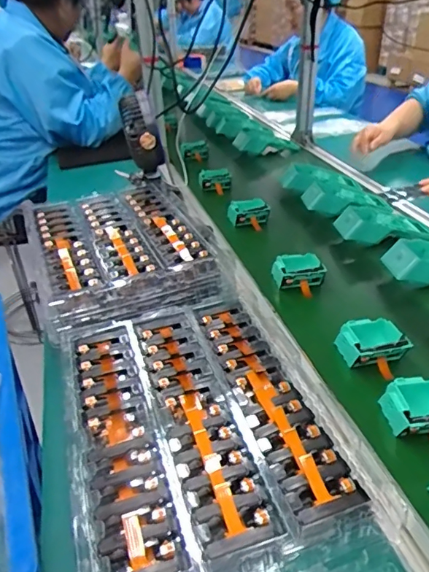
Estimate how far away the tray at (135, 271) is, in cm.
75.9
